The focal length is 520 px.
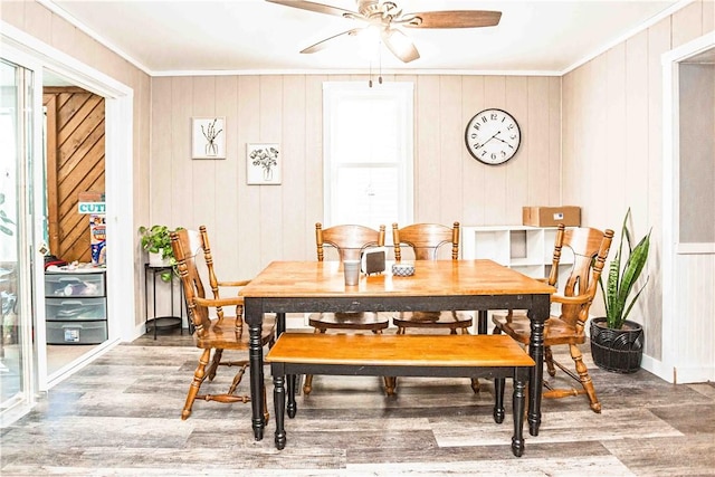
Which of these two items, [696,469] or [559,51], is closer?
[696,469]

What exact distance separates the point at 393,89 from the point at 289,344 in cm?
309

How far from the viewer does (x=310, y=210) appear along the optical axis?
4910mm

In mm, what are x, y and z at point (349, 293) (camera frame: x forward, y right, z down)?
(2418, -39, 257)

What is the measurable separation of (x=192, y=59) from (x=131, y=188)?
123 centimetres

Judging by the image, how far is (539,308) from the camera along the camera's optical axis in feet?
8.02

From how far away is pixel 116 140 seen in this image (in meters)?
4.33

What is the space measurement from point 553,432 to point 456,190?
2.75 metres

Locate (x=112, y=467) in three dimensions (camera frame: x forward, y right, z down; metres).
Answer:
(2.28, -1.09, 1.01)

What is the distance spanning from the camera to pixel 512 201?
497 cm

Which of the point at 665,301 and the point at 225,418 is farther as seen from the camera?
the point at 665,301

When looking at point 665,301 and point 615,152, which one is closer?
point 665,301

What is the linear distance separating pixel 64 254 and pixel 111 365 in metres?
1.96

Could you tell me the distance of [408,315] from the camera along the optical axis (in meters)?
3.26

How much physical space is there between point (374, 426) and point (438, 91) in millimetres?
3312

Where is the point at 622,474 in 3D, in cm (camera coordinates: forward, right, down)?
(220, 113, 101)

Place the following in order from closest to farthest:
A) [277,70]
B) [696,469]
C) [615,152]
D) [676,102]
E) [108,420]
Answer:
[696,469]
[108,420]
[676,102]
[615,152]
[277,70]

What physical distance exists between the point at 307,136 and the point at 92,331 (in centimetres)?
255

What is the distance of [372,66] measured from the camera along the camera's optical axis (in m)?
4.71

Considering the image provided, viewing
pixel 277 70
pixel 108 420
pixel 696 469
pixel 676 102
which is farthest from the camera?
pixel 277 70

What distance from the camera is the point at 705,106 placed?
3.36 m

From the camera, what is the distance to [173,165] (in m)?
4.87

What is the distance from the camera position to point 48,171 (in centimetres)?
505
